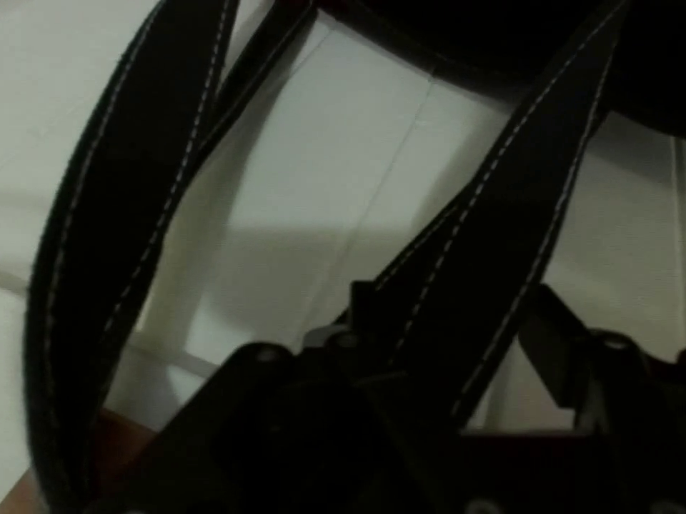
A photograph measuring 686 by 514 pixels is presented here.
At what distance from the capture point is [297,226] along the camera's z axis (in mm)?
254

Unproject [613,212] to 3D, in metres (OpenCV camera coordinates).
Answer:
(0.158, -0.026, 0.304)

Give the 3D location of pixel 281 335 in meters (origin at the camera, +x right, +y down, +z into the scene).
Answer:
(-0.026, 0.033, 0.221)

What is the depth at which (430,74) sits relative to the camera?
0.34m

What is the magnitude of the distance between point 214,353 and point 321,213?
89 millimetres

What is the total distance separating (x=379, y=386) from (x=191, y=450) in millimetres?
35

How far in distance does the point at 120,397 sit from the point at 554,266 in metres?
0.21

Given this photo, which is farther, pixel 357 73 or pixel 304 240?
pixel 357 73

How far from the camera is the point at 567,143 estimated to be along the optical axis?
0.15m

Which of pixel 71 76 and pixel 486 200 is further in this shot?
pixel 71 76

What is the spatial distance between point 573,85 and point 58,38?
28.5cm

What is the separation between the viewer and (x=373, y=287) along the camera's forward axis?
0.16 metres

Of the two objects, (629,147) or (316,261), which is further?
(629,147)

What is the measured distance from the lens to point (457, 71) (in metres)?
0.35

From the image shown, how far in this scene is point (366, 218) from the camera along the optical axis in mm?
263

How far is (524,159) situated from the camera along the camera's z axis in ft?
0.50

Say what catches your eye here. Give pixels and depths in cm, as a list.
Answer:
- strap (504, 228): 15.0 cm

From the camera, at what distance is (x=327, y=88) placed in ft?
1.04
